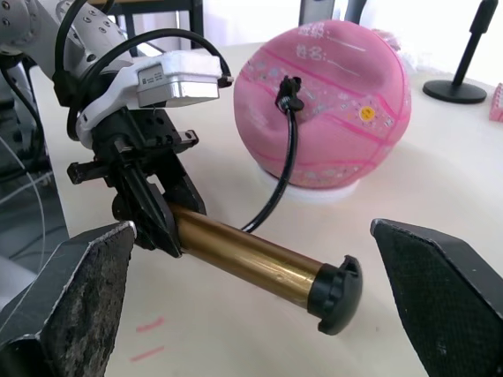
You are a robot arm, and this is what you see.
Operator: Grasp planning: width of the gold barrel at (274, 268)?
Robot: 2.7 cm
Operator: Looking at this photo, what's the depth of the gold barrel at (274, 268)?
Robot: 20.8 cm
